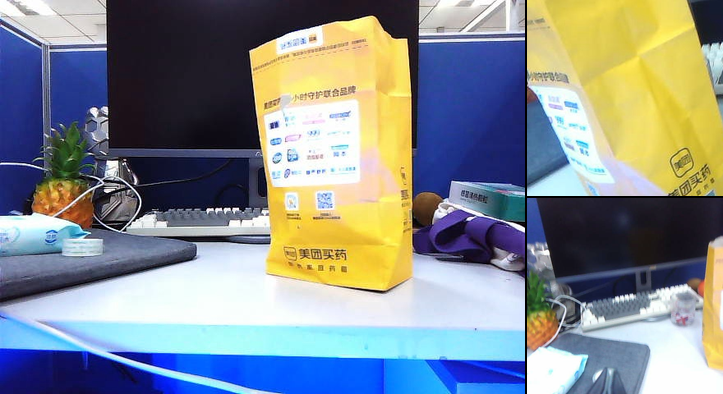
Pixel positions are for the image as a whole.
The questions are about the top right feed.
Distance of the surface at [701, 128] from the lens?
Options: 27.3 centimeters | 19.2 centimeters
27.3 centimeters
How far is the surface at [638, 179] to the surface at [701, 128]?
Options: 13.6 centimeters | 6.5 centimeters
6.5 centimeters
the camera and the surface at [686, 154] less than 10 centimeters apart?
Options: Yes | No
No
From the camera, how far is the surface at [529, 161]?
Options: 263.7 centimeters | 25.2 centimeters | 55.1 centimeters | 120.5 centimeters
55.1 centimeters
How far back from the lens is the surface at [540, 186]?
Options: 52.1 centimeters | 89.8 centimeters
52.1 centimeters
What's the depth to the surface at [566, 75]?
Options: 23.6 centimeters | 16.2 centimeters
23.6 centimeters
